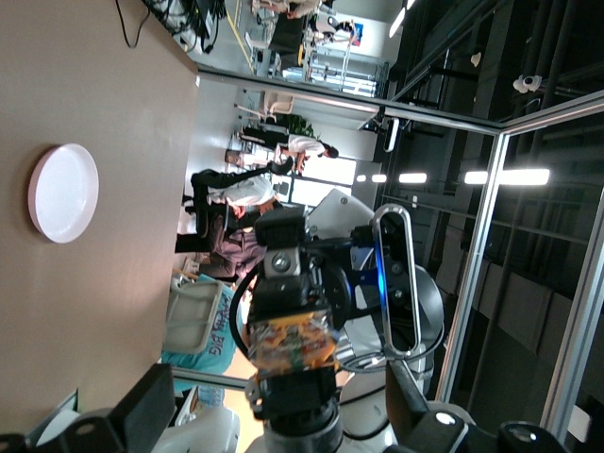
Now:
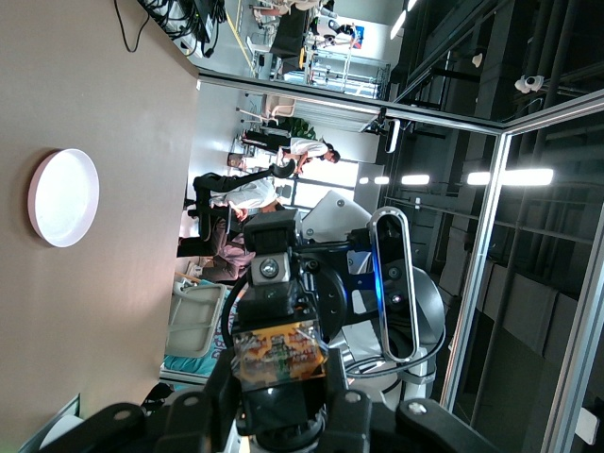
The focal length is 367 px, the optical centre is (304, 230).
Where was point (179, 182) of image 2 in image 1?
[178, 179]
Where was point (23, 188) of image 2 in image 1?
[23, 183]
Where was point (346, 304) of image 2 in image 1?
[350, 299]
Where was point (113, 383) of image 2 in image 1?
[111, 379]
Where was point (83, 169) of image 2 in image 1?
[83, 164]
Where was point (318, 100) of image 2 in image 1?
[316, 97]
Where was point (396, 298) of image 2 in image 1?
[399, 293]
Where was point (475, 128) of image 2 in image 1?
[473, 128]
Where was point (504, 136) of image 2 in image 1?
[502, 136]
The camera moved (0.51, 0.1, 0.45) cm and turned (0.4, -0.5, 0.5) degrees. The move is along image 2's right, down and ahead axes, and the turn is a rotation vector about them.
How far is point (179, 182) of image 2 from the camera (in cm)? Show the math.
In image 1: (178, 179)
Lens distortion: small
With the camera's turn undone = (178, 179) rotated by (-0.4, 0.5, -0.5) degrees = (181, 183)
Disparity in x = 181 - 179 = 2 px, too small to triangulate
Estimated depth ≈ 138.1 cm
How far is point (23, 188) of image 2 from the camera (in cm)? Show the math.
In image 1: (23, 183)
Lens distortion: small
With the camera's turn undone = (23, 183) rotated by (-0.4, 0.5, -0.5) degrees = (28, 188)
Disparity in x = 28 - 23 = 5 px, too small to triangulate
Estimated depth ≈ 60.0 cm
